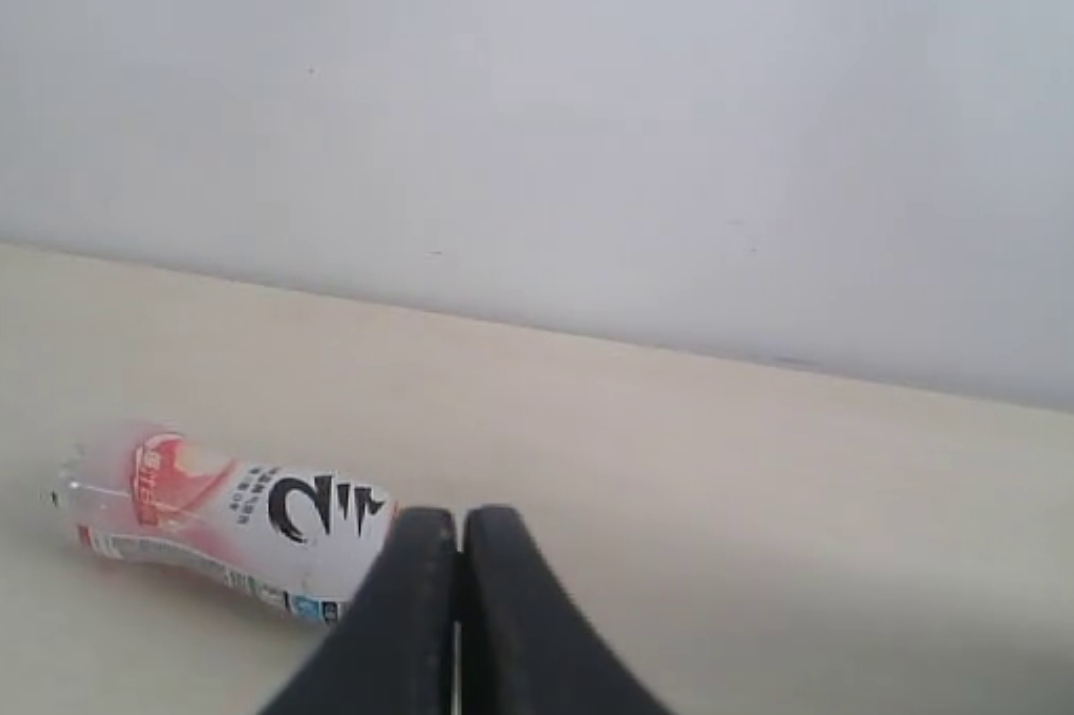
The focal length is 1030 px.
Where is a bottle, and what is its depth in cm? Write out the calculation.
Location: (286, 535)
Endpoints: (201, 573), (237, 459)
Span in pixels = √((237 - 201)² + (573 - 459)²) = 120 px
True span ≈ 5.4 cm
Depth = focal length · true span / span in pixels = 1030 · 5.4 / 120 = 46.4 cm
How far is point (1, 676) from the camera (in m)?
0.46
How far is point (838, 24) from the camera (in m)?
0.56
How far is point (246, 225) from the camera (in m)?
0.73
